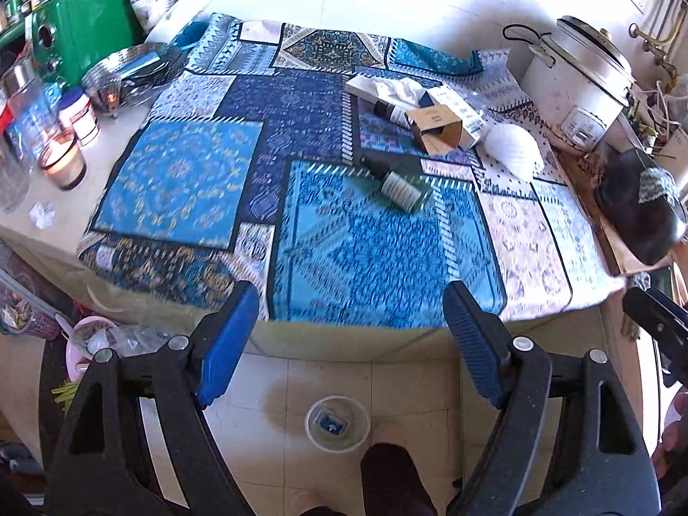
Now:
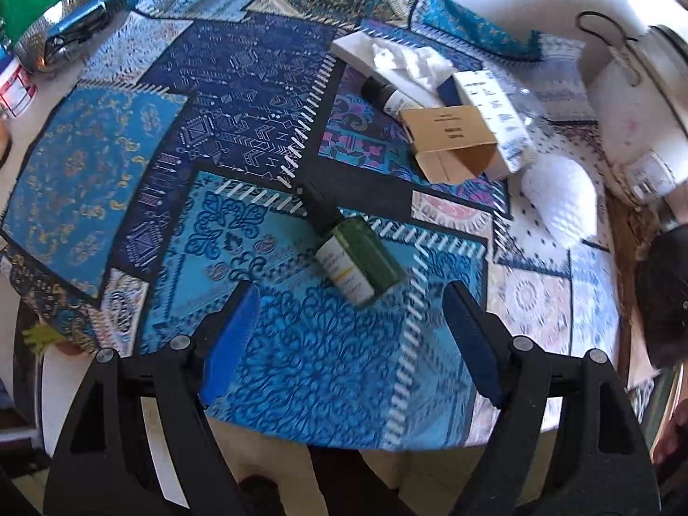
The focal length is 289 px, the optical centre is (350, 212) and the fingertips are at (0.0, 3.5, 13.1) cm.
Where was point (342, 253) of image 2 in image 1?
[398, 179]
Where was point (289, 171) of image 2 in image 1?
[347, 156]
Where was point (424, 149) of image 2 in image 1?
[423, 128]
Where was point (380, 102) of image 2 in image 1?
[386, 115]
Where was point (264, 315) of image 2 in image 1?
[360, 229]
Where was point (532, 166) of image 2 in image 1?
[488, 134]
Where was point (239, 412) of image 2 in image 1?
[358, 293]
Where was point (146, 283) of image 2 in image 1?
[273, 227]
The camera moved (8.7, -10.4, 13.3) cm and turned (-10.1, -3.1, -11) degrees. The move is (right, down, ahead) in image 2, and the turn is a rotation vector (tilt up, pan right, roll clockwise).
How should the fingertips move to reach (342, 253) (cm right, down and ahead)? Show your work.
In image 1: (398, 179)
Lens distortion: small
With the camera's turn undone = (398, 179) rotated by (10.1, 3.1, 11) degrees = (427, 137)
Shift in y = 137 - 253 = -116 px
Pixels from centre = 137 - 212 = -75 px
Depth = (focal length * move down - pixels from centre * move ahead) / shift = (289 * (-10.4) - (-75) * 13.3) / (-116) = (-3005.6 - (-997.5)) / (-116) = -2008.1 / (-116) = 17.3 cm
Right of the camera = (x - centre x) * depth / focal length = (342 - 350) * 17.3 / 289 = -0.5 cm
Down from the camera = (y - centre y) * depth / focal length = (253 - 212) * 17.3 / 289 = 2.5 cm
Offset = (right, down, depth) - fingertips = (-0.5, 2.5, 17.3) - (0.0, 3.5, 13.1) = (-0.5, -1.0, 4.2) cm
Between the fingers? no
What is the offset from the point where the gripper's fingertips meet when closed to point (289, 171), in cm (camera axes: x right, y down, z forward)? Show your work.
In image 1: (347, 156)
Lens distortion: small
With the camera's turn undone = (347, 156) rotated by (10.1, 3.1, 11) degrees = (379, 103)
Shift in x = 379 - 289 = 90 px
Pixels from centre = 379 - 350 = 29 px
Depth = (focal length * move right - pixels from centre * move ahead) / shift = (289 * 8.7 - 29 * 13.3) / 90 = (2514.3 - 385.7) / 90 = 2128.6 / 90 = 23.7 cm
Right of the camera = (x - centre x) * depth / focal length = (289 - 350) * 23.7 / 289 = -5.0 cm
Down from the camera = (y - centre y) * depth / focal length = (171 - 212) * 23.7 / 289 = -3.4 cm
Offset = (right, down, depth) - fingertips = (-5.0, -3.4, 23.7) - (0.0, 3.5, 13.1) = (-5.0, -6.9, 10.6) cm
Between the fingers? no
